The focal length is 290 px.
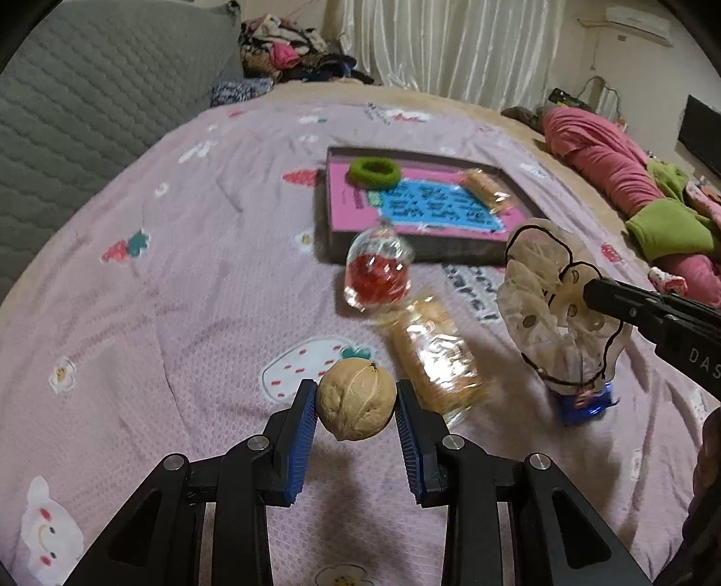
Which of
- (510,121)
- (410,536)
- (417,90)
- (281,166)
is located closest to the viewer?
(410,536)

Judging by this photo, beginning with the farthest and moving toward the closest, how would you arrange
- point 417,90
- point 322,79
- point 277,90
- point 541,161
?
point 417,90 → point 322,79 → point 277,90 → point 541,161

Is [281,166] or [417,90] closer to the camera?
[281,166]

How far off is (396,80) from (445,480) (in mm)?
2661

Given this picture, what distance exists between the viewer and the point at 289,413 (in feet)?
0.306

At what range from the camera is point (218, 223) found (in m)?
0.290

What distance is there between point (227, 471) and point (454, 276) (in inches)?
10.30

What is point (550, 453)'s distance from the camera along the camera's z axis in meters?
0.145

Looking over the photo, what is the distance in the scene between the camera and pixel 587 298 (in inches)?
5.47

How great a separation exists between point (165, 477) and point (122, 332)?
7.78 inches

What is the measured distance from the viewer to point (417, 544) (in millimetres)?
109

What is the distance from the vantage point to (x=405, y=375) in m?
0.189

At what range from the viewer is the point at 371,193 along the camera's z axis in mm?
367

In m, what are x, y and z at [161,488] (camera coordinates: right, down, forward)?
(-0.051, 0.049, 0.047)

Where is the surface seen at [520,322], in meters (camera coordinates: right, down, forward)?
(0.093, 0.016, 0.149)

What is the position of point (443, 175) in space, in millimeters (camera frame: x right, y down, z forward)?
(136, -195, 437)

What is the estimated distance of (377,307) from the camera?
0.216m

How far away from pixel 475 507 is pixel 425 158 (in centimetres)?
47.8

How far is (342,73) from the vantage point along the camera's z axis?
151.2 cm

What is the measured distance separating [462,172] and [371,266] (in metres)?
0.344

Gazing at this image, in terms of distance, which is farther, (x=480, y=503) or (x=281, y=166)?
(x=281, y=166)

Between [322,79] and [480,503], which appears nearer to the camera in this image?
[480,503]

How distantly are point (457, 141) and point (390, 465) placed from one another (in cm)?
66.0
